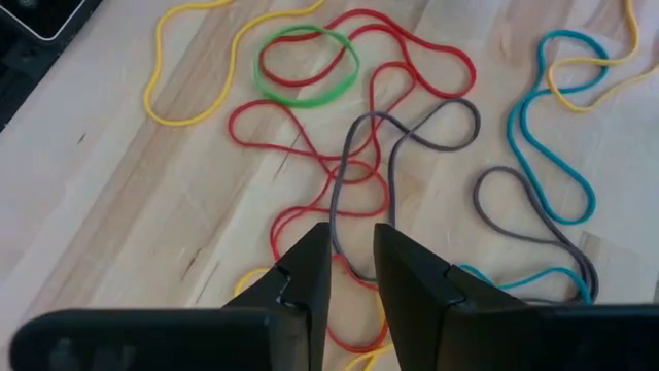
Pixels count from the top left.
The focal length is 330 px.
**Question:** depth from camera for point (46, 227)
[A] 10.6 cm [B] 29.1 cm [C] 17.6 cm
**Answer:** [C]

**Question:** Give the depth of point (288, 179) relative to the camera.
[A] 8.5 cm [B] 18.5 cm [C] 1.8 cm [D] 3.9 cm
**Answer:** [B]

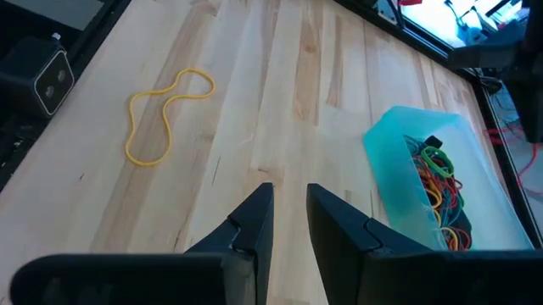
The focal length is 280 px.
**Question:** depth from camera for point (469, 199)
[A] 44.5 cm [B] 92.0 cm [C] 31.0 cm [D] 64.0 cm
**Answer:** [A]

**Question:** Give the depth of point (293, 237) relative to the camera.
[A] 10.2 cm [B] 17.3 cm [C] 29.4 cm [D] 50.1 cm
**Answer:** [C]

